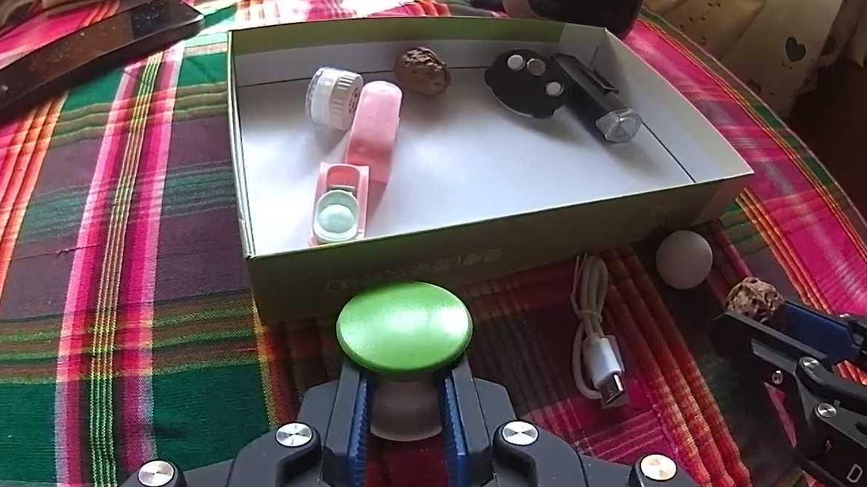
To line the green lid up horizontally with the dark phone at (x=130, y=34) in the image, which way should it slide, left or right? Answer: Left
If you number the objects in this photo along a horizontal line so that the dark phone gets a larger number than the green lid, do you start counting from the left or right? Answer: Right
